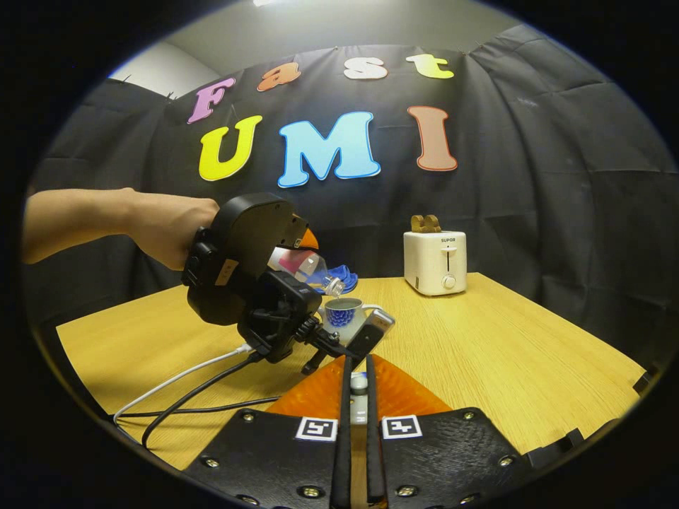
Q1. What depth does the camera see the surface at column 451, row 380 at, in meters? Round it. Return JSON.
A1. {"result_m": 0.20}

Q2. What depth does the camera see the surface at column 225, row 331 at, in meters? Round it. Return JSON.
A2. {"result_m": 0.38}

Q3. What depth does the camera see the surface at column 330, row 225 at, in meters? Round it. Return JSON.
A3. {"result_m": 0.74}

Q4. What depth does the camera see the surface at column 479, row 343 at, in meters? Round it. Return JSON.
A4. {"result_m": 0.26}

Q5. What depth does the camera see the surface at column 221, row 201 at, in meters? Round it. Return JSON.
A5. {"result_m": 0.77}

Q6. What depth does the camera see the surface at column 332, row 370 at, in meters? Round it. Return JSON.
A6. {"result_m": 0.12}

